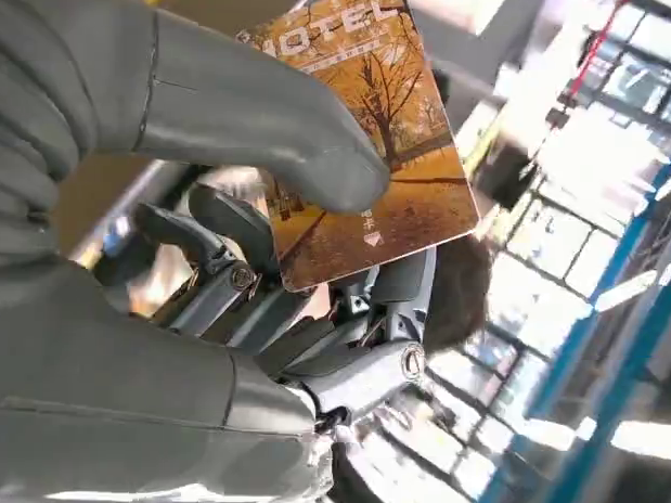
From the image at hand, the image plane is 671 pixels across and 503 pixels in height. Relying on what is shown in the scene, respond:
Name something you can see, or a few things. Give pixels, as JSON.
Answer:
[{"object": "card", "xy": [372, 133]}]

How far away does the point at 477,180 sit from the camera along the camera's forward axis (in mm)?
3152

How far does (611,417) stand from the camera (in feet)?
12.434

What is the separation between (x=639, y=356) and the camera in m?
3.839

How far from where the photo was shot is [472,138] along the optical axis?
2.783 meters

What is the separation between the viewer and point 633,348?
3.846 meters

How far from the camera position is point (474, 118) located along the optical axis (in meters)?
2.831

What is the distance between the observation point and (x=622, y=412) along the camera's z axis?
148.97 inches
